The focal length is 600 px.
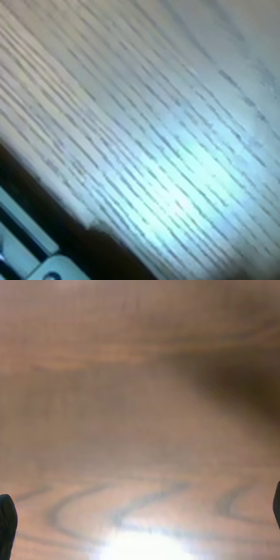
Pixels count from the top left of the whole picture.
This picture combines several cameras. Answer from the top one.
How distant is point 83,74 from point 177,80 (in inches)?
2.04

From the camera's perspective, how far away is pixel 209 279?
0.335 meters

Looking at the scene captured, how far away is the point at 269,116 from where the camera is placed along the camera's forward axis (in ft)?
1.031

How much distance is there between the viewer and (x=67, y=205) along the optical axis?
0.358m

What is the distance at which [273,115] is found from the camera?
313 millimetres

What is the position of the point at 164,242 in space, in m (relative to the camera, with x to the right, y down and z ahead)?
(0.015, 0.056, 0.341)

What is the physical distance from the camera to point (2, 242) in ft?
1.142

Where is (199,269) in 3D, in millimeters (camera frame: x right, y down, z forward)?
(33, 71, 336)

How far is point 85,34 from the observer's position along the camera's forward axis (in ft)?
1.129

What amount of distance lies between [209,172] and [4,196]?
0.106 m

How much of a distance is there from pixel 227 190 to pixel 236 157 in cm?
1.9

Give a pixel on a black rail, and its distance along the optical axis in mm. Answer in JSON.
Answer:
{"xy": [8, 266], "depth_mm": 347}

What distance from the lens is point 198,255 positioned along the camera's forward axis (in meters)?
0.336

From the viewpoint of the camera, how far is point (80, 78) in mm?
348

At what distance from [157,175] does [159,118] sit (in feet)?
0.102
